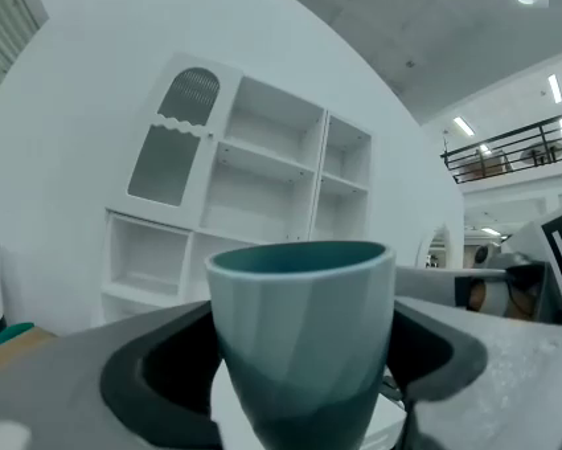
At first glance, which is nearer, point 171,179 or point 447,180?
point 171,179

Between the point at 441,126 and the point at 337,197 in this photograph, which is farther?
the point at 441,126

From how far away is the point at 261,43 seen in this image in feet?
3.090

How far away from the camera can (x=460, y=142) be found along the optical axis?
4.334 meters

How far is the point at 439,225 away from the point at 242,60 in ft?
6.046

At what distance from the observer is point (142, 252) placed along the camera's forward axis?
29.20 inches

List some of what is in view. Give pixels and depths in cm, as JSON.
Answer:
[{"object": "cup", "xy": [303, 352], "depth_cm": 6.9}]

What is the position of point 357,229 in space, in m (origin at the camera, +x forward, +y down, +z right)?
(0.872, 0.026, 0.349)

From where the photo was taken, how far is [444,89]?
9.511 ft

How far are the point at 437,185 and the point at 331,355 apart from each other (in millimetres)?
1954

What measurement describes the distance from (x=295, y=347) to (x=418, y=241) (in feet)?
5.225

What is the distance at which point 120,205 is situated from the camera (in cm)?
52.3

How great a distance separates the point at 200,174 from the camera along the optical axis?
606mm

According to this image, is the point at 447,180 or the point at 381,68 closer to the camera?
the point at 447,180

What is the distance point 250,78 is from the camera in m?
0.670

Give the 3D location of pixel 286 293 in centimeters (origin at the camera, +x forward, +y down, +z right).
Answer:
(6.7, 2.3, 0.2)

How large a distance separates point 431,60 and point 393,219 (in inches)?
190.45

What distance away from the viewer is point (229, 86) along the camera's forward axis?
2.081 feet
